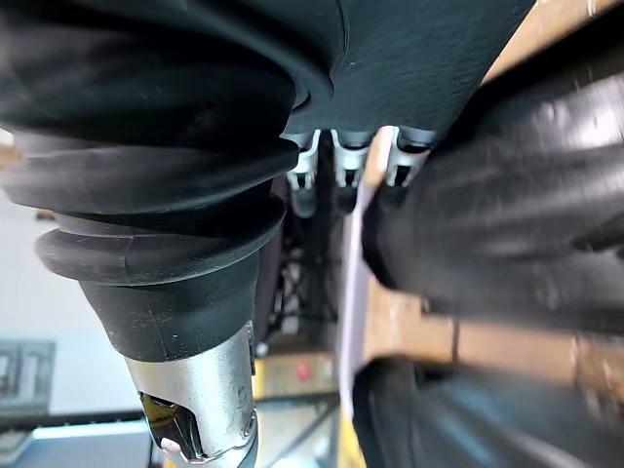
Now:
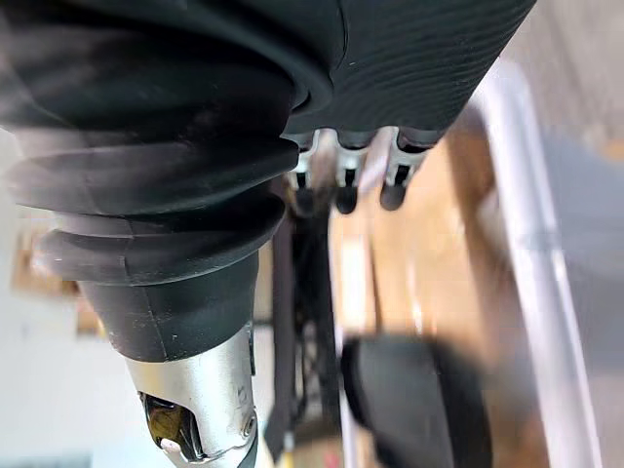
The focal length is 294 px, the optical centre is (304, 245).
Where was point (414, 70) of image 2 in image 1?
on the gripper
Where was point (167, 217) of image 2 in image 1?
on the gripper
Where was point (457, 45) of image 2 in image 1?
on the gripper
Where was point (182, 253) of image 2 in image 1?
on the gripper
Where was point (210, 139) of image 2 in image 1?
on the gripper
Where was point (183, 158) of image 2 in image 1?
on the gripper
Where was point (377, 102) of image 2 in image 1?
on the gripper
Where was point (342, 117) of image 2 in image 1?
on the gripper
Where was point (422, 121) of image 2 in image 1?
on the gripper
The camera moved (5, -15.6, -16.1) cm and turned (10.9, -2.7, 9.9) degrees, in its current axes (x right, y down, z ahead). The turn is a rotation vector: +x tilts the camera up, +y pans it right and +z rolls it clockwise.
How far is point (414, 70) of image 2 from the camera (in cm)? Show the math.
Same point in image 1: it moves with the camera, so can't triangulate
Depth ≈ 7.0 cm
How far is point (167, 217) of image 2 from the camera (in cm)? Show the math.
Same point in image 1: it moves with the camera, so can't triangulate
Depth ≈ 5.5 cm
